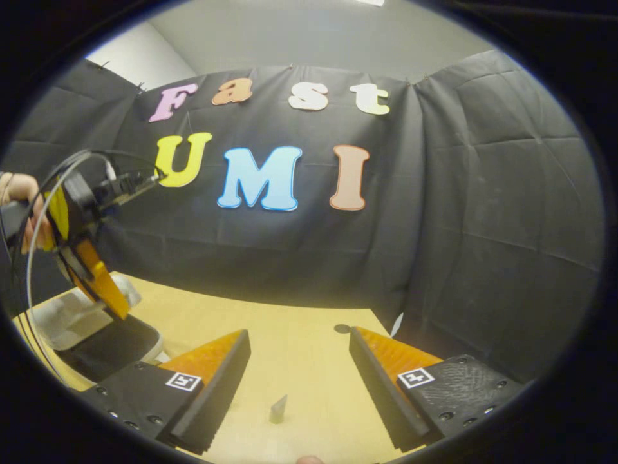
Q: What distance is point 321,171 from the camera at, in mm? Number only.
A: 811
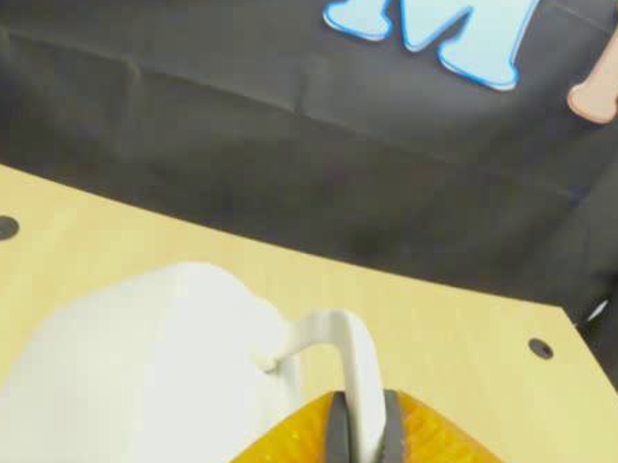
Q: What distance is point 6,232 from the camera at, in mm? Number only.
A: 577
